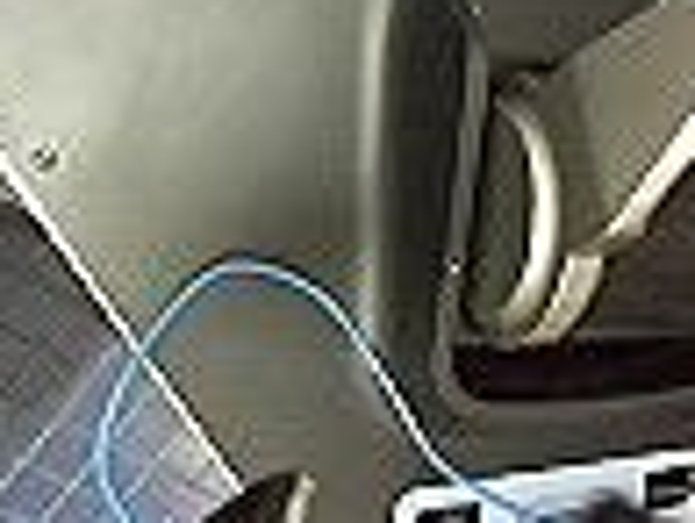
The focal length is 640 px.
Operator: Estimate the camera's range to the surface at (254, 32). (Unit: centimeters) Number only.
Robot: 29.1
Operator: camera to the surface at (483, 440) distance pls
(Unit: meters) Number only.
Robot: 0.358
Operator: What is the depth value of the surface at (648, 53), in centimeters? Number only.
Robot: 22.0
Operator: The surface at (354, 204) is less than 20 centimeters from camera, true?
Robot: No.
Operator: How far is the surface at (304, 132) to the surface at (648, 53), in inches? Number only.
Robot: 6.0
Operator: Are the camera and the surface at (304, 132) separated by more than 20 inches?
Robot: No.
